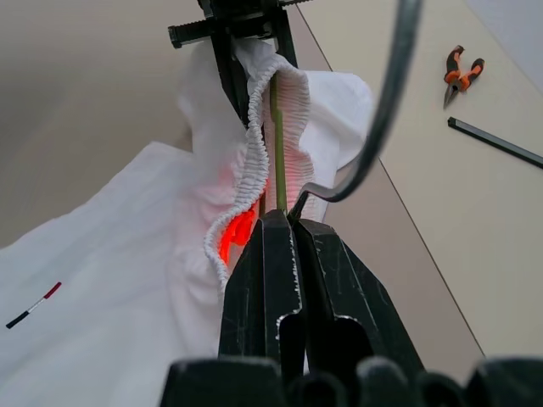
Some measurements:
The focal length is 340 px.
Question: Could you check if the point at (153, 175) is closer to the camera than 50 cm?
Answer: yes

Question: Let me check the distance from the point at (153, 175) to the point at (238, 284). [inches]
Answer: about 9.8 in

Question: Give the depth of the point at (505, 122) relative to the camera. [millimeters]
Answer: about 477 mm

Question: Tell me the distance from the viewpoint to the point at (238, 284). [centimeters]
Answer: about 6.7 cm

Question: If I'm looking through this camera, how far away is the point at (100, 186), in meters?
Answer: about 0.279 m

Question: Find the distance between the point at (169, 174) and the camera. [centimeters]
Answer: about 29.7 cm

